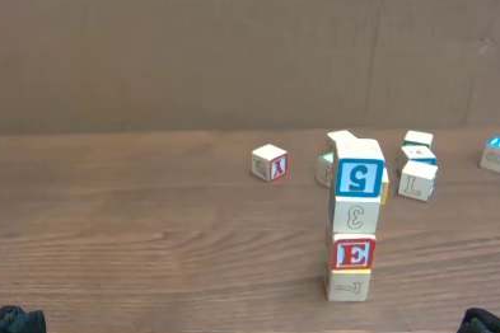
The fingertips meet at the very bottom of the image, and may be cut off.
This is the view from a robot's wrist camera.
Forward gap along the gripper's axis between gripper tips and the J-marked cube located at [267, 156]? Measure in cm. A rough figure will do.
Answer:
37 centimetres
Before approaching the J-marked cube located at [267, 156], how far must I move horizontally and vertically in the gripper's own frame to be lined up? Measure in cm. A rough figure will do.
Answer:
right by 4 centimetres, then down by 11 centimetres
